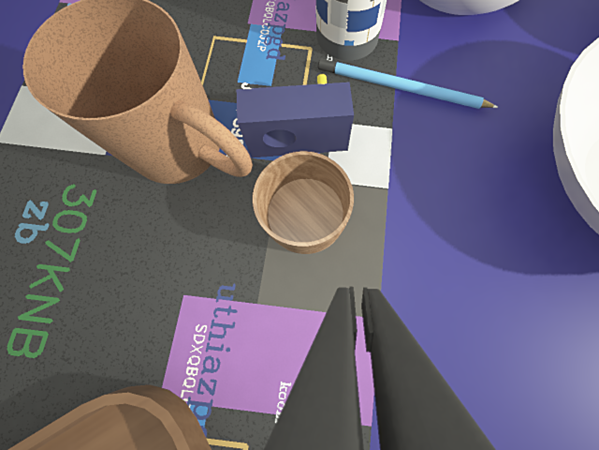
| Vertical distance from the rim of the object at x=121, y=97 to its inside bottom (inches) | 3.2 |
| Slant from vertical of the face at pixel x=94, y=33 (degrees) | 2 |
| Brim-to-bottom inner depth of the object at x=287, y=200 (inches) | 1.2 |
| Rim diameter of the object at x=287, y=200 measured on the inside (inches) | 2.1 |
